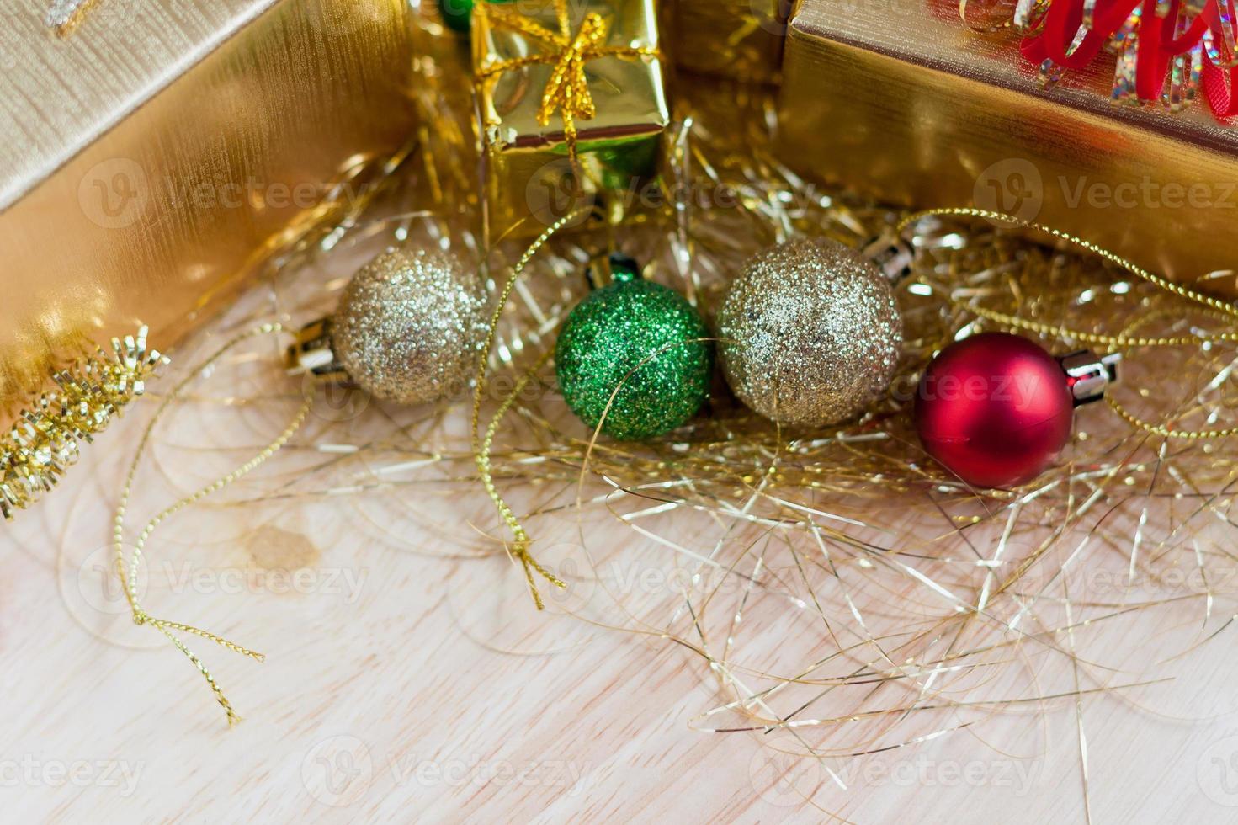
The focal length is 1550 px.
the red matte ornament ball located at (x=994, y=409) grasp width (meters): 0.03
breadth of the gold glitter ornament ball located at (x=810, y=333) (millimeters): 33
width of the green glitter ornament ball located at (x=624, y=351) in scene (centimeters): 3
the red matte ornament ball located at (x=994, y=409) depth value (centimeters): 28
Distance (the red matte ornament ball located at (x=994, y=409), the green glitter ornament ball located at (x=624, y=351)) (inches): 3
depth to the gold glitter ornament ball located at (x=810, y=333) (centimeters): 28
